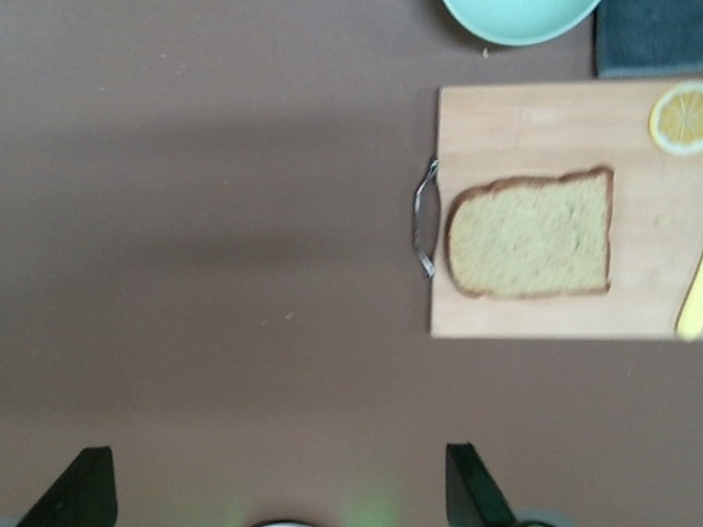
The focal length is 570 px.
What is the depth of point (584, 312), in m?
0.533
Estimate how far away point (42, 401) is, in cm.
62.2
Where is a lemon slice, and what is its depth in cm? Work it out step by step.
Position in the image: (686, 121)
Edge pixels: (686, 82), (686, 155)
Size in pixels = 155 − 82 = 73 px
Physical size ≈ 6.0 cm
Distance = focal length × physical size / size in pixels = 570 × 6.0 / 73 = 46.8 cm
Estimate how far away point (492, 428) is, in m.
0.593
